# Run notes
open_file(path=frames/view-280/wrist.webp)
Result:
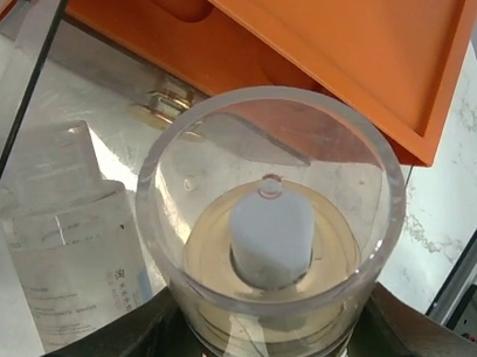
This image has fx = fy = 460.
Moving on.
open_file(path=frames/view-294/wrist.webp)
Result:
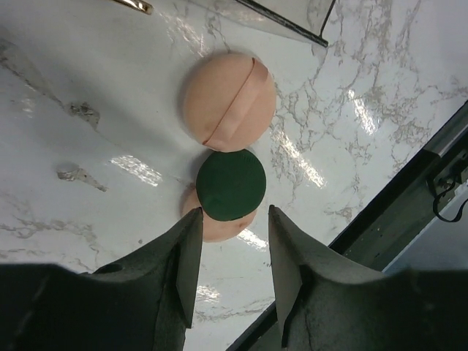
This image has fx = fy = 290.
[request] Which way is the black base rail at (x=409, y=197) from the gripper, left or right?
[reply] Right
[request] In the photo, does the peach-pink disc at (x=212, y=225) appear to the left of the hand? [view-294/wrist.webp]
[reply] Yep
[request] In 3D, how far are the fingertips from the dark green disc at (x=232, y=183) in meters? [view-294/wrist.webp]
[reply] 0.043 m
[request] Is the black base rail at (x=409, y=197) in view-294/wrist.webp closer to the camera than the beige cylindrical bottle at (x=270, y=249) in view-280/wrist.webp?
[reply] Nope
